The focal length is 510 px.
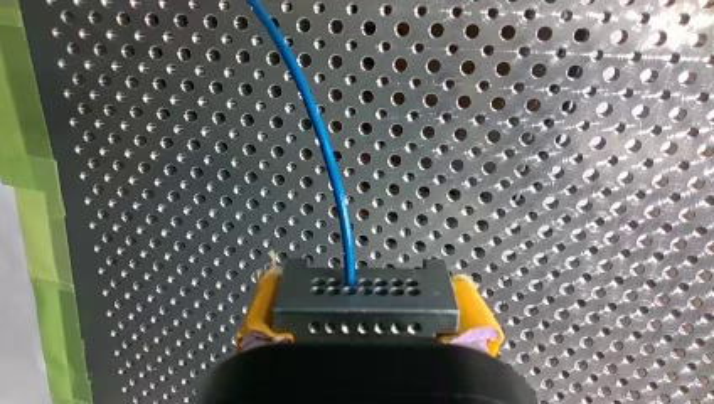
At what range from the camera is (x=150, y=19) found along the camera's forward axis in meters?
0.325

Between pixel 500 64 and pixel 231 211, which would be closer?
pixel 500 64

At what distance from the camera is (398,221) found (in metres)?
0.347

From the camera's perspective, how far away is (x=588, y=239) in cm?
32.8

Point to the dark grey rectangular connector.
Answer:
(366, 298)

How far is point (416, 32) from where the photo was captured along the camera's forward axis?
0.299 metres

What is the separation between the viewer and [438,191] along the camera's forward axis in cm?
33.3

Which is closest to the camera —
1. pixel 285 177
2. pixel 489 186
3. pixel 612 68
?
pixel 612 68

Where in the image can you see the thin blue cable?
[330,164]

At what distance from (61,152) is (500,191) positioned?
0.315m

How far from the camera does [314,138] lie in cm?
33.5

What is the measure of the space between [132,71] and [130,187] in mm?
85

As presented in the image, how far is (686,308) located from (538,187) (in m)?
0.128

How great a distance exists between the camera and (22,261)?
423 mm

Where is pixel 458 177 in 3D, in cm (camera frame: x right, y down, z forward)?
(6.4, -2.5, 32.8)

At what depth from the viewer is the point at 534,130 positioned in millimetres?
308

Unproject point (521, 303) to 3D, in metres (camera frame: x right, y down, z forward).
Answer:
(0.113, 0.061, 0.354)

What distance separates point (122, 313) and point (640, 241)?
394mm

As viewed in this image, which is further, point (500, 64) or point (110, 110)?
point (110, 110)
